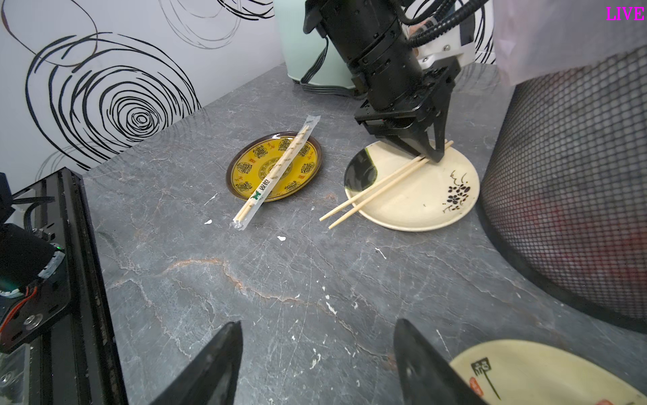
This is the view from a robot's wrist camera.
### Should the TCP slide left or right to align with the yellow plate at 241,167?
left

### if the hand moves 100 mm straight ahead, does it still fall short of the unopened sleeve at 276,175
yes

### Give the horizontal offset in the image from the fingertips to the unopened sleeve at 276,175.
left by 60 mm

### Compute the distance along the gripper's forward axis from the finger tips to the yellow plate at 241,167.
289 mm

